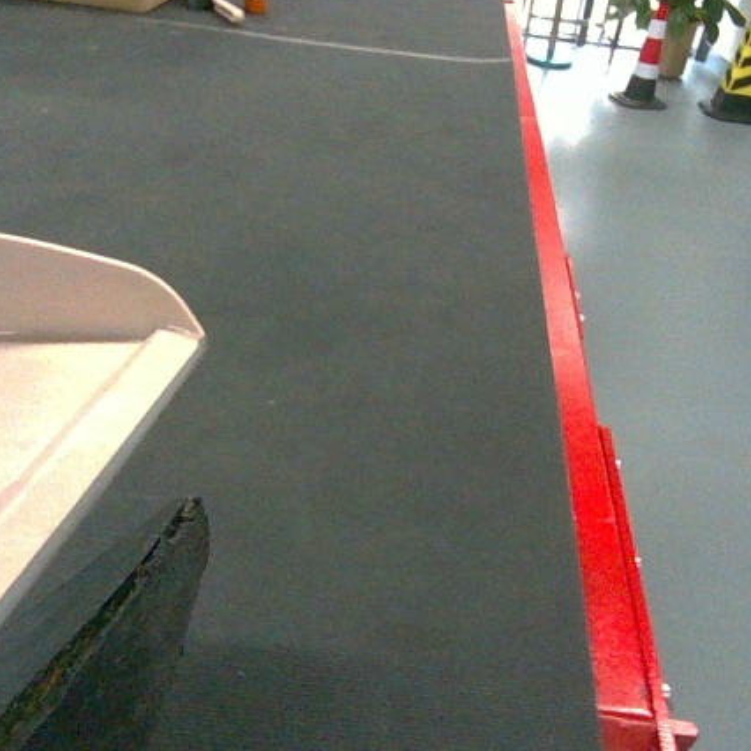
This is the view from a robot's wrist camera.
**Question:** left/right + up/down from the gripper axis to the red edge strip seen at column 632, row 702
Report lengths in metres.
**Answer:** Shift 0.097 metres to the right and 0.277 metres down.

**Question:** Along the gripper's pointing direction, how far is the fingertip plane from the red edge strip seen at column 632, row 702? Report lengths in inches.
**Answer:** 5.9 inches forward.

